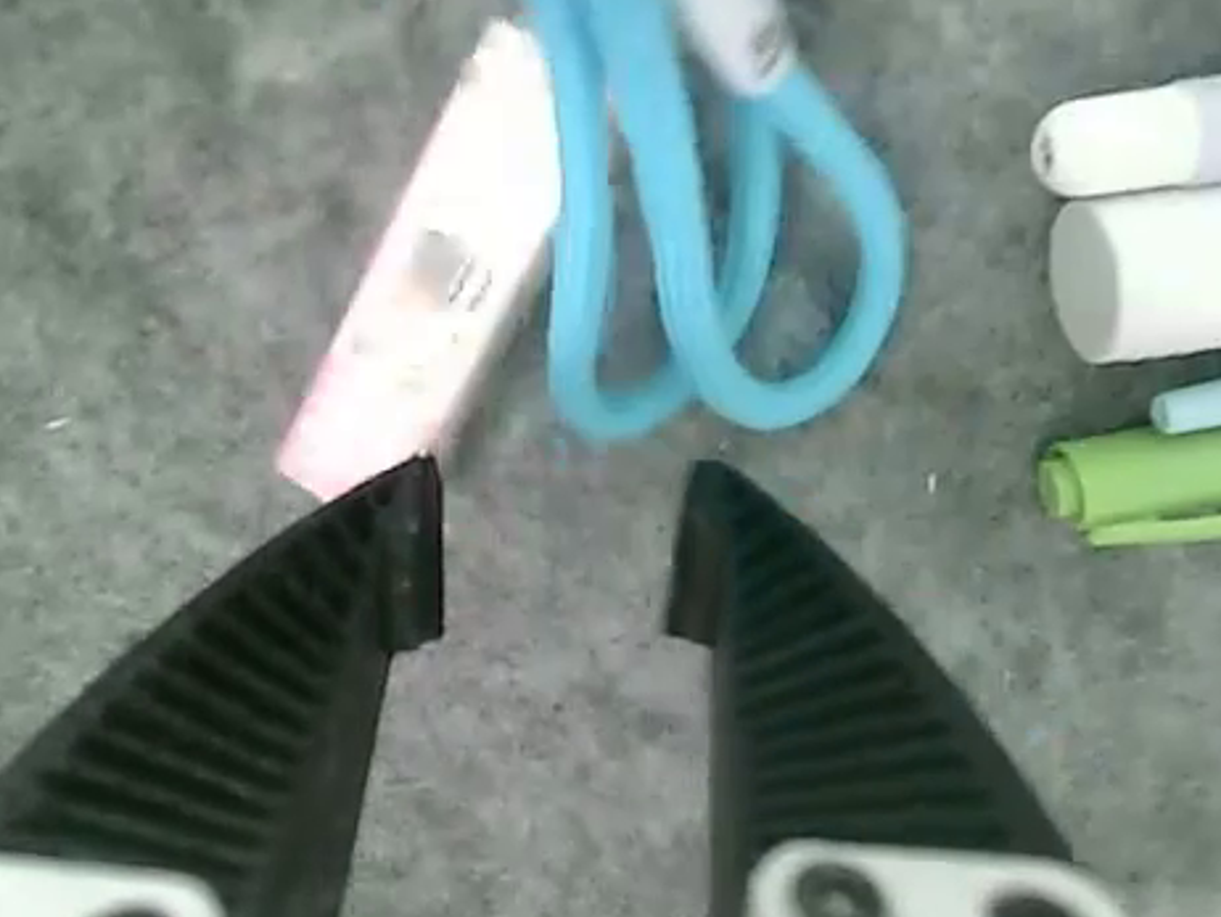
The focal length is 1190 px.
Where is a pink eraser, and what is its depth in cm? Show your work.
Pixel: (432, 297)
Edges: (379, 243), (526, 314)
Size in the image = √((526 − 379)² + (314 − 243)²) = 163 px
Real size ≈ 2.0 cm
Distance from the camera = focal length × real size ÷ size in the image = 1190 × 2.0 ÷ 163 = 14.6 cm
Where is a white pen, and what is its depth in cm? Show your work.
Pixel: (1209, 122)
Edges: (1195, 78), (1210, 182)
Size in the image = √((1210 − 1195)² + (182 − 78)²) = 105 px
Real size ≈ 1.2 cm
Distance from the camera = focal length × real size ÷ size in the image = 1190 × 1.2 ÷ 105 = 13.6 cm
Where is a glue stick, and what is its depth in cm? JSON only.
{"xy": [1209, 265], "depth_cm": 13.4}
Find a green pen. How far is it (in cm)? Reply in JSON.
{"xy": [1209, 479], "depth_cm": 14.9}
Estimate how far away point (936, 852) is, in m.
0.080
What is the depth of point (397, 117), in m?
0.142
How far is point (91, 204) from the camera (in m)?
0.145
